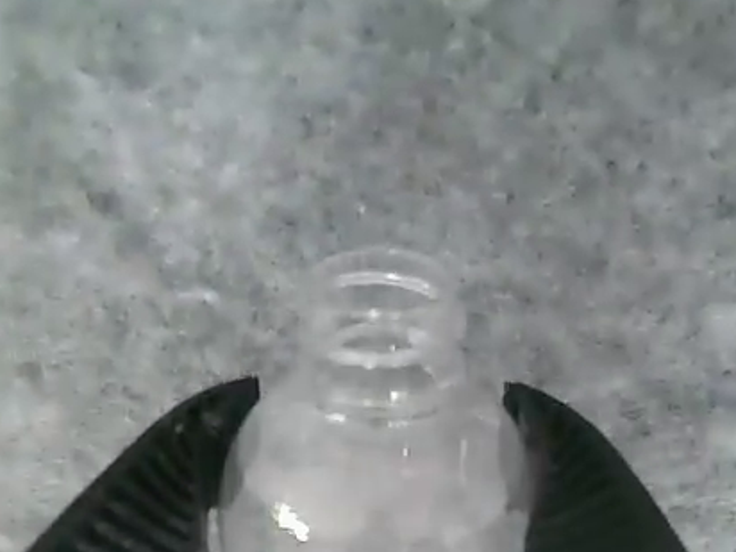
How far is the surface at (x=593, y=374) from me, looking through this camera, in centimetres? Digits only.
13.9
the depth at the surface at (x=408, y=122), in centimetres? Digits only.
12.2
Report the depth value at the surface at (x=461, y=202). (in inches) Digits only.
5.0
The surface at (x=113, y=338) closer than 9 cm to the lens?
no
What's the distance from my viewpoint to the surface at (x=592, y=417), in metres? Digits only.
0.143
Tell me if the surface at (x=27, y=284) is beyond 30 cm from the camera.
no
